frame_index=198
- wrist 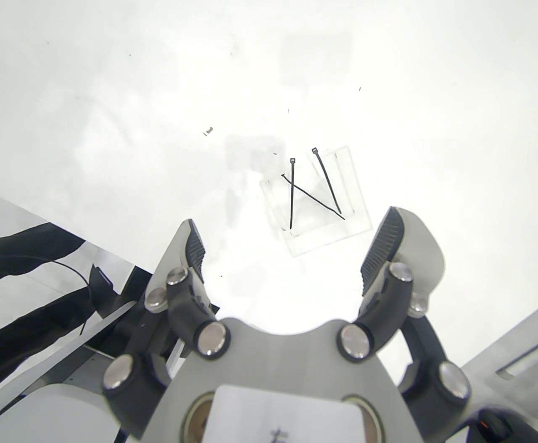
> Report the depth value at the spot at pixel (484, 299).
27.3 cm, roughly.
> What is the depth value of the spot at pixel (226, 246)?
Its depth is about 24.9 cm.
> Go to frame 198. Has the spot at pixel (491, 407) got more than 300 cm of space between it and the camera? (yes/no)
no
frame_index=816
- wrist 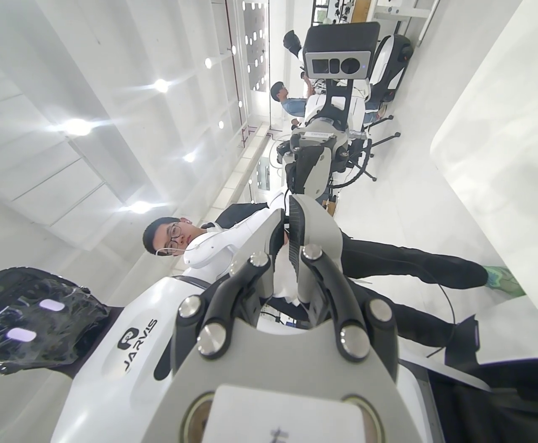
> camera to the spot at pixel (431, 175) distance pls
152.0 cm from the camera.
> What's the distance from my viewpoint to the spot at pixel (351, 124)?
Roughly 29.5 cm.
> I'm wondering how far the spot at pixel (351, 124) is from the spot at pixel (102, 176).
approx 417.0 cm
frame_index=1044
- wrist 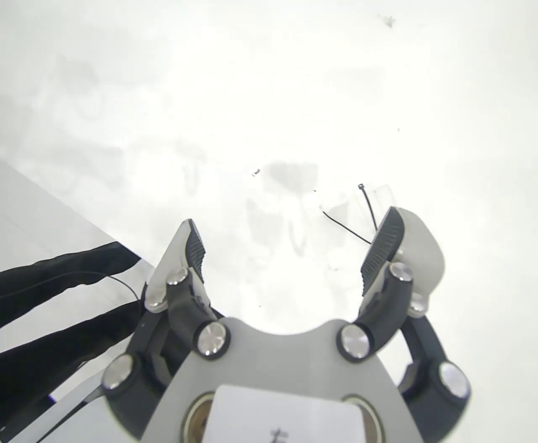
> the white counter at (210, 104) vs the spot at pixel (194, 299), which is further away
The white counter at (210, 104) is the more distant one.
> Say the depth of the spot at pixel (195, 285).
That's 8.3 cm.
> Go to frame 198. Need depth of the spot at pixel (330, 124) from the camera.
The spot at pixel (330, 124) sits about 20.8 cm away.
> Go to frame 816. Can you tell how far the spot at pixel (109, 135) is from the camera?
The camera is 305.1 cm from the spot at pixel (109, 135).
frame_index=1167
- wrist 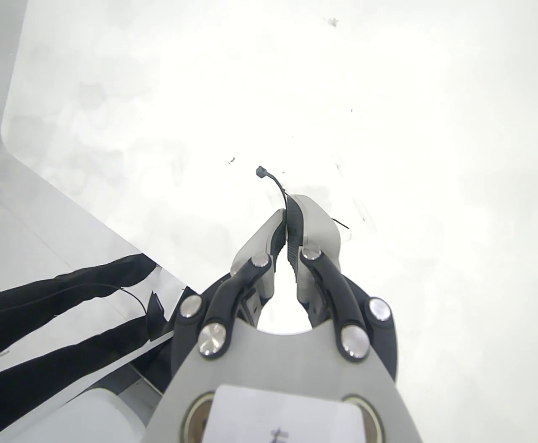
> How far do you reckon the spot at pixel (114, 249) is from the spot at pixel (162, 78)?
Around 145.5 cm, point to point.
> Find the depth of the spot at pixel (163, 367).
Depth: 57.7 cm.
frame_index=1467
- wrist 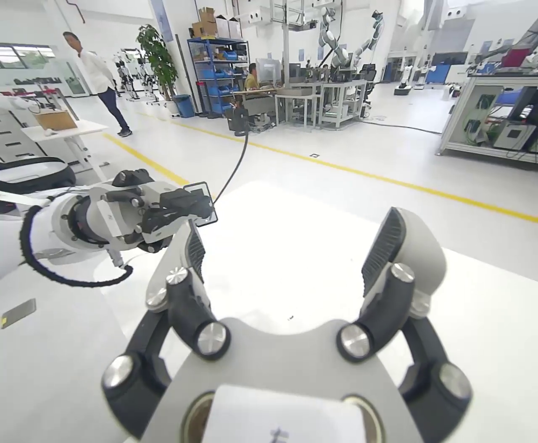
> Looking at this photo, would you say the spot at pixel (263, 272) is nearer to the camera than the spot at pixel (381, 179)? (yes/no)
yes
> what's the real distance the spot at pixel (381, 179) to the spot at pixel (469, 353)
It comes to 211.5 cm.
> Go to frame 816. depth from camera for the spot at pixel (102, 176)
The depth is 306.6 cm.
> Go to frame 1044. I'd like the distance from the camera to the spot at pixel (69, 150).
Close to 27.9 cm.
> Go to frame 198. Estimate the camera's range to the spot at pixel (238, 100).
Somewhere near 20.0 cm.
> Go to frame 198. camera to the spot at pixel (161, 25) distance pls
That's 18.2 cm.
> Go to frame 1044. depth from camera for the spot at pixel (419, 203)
About 21.4 cm.
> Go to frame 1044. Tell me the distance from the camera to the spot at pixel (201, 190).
Estimated at 25.5 cm.
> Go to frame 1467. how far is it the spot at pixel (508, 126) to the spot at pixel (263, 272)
Straight line: 329.0 cm.
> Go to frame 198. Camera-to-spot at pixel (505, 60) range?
It's roughly 19.1 cm from the lens.
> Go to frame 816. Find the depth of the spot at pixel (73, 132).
Roughly 271.5 cm from the viewpoint.
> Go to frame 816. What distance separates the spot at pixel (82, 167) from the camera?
The camera is 285.2 cm from the spot at pixel (82, 167).
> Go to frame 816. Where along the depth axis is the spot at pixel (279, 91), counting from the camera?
Looks like 287.1 cm.
